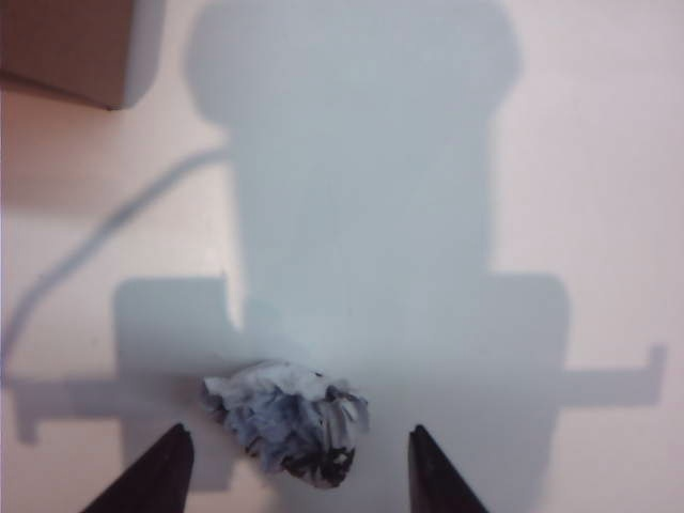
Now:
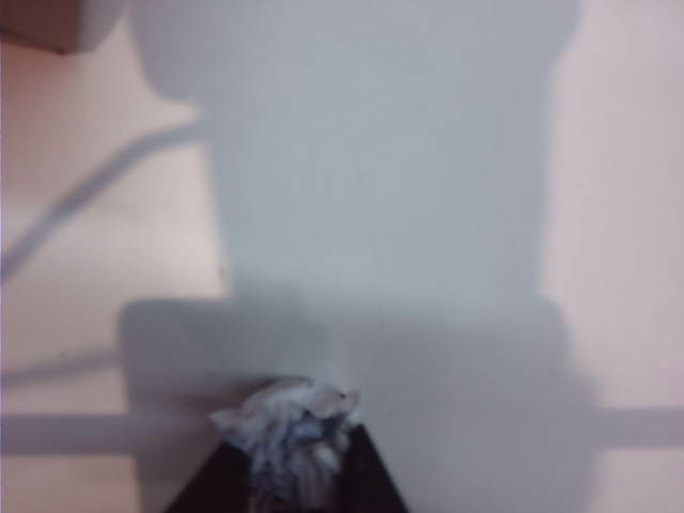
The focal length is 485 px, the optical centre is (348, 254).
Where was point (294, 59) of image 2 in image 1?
[281, 112]
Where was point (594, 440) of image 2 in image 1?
[525, 409]
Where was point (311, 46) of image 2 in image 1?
[294, 103]
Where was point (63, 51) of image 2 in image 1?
[110, 109]
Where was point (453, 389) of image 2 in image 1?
[410, 367]
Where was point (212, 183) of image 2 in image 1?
[219, 204]
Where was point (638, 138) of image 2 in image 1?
[540, 168]
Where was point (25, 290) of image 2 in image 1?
[70, 289]
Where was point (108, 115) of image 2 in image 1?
[141, 154]
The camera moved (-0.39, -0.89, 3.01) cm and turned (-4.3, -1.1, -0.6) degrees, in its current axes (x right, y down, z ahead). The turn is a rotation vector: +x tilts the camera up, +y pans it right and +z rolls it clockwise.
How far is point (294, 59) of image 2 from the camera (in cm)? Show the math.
Match in image 1: (281, 112)
Lens distortion: small
Without the rotation = (281, 112) rotated by (4.3, 1.1, 0.6) degrees = (291, 71)
Disparity in y = 71 − 59 = 12 px
Pixels from centre = 71 − 254 = -183 px
Depth = (focal length × move down − pixels from centre × move ahead) / disparity = (485 × (-0.89) − (-183) × 3.01) / 12 = (-431.65 − (-550.83)) / 12 = 119.18 / 12 = 9.9 cm
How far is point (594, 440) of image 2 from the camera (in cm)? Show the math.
Match in image 1: (525, 409)
Lens distortion: small
Without the rotation = (525, 409) rotated by (4.3, 1.1, 0.6) degrees = (530, 373)
Disparity in y = 373 − 440 = -67 px
Pixels from centre = 373 − 254 = 119 px
Depth = (focal length × move down − pixels from centre × move ahead) / disparity = (485 × (-0.89) − 119 × 3.01) / (-67) = (-431.65 − 358.19) / (-67) = -789.84 / (-67) = 11.8 cm
